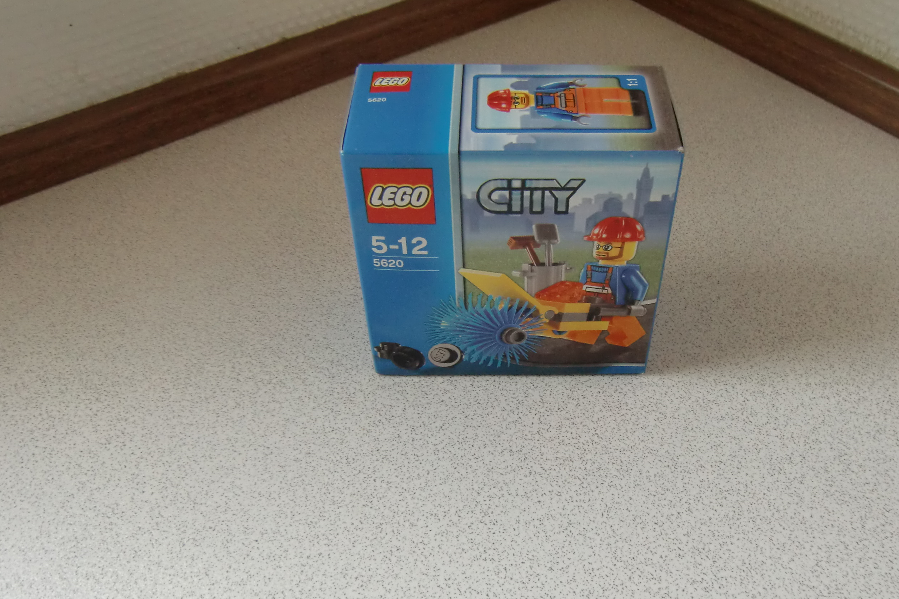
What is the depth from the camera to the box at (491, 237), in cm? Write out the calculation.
Edges: (342, 175), (680, 175)
True size parallel to the image plane ~ 11.0 cm
Apparent size = 680 - 342 = 338 px
Focal length ~ 810 px
Depth = focal length * true size / apparent size = 810 * 11.0 / 338 = 26.4 cm
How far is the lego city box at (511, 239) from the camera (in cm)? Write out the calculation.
Edges: (341, 157), (684, 157)
True size parallel to the image plane ~ 11.2 cm
Apparent size = 684 - 341 = 343 px
Depth = focal length * true size / apparent size = 810 * 11.2 / 343 = 26.4 cm
